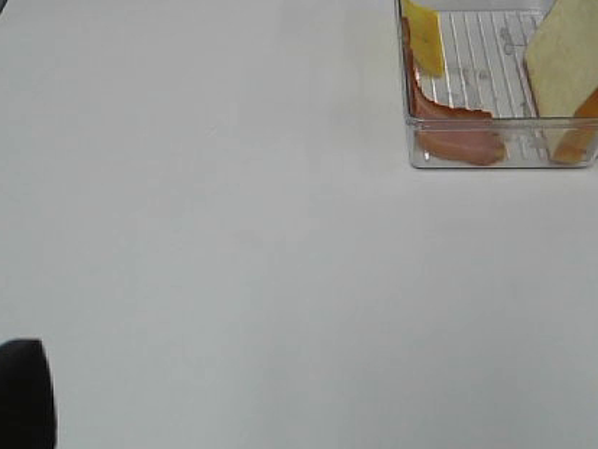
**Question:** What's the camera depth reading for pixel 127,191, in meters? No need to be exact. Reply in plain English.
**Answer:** Pixel 127,191 sits about 0.47 m away.

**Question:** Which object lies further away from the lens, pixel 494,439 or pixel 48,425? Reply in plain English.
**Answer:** Pixel 494,439.

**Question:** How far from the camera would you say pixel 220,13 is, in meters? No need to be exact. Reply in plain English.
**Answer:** That's 0.58 m.

